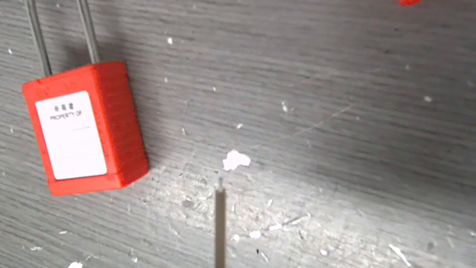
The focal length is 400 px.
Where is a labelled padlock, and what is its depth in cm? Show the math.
Location: (81, 106)
Edge pixels: (22, 87), (124, 64)
Apparent size = √((124 - 22)² + (87 - 64)²) = 105 px
Physical size ≈ 4.1 cm
Distance from the camera = focal length · physical size / apparent size = 400 · 4.1 / 105 = 15.6 cm
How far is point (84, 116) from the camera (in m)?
0.152
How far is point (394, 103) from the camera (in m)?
0.127
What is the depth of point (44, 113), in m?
0.159
